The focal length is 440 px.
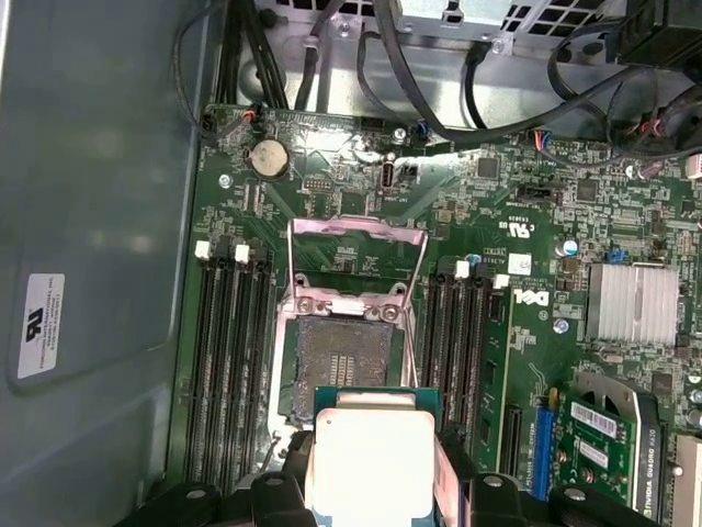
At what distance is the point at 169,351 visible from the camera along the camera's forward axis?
231 millimetres

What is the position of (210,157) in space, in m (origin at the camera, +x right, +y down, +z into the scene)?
(-0.079, -0.063, 0.244)

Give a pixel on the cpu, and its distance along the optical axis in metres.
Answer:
(373, 460), 0.152 metres

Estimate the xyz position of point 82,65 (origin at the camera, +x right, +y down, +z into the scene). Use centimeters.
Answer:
(-8.2, -6.3, 13.2)

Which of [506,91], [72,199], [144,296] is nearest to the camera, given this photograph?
[72,199]

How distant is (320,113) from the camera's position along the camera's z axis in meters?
0.246

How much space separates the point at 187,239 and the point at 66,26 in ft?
0.423

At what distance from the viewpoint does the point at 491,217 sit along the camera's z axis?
0.810ft

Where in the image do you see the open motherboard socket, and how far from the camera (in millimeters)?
(343, 356), 238 millimeters

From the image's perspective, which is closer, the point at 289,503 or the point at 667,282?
the point at 289,503

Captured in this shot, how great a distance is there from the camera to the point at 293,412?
0.237 meters

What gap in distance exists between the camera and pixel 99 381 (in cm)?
16.6

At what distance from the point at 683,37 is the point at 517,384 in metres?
0.180

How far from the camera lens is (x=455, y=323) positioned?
0.788 ft

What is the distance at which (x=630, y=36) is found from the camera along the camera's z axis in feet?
0.630

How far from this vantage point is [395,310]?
23.6 centimetres

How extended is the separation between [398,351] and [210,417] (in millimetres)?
109

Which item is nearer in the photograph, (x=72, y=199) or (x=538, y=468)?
(x=72, y=199)

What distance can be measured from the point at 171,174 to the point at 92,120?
74 millimetres
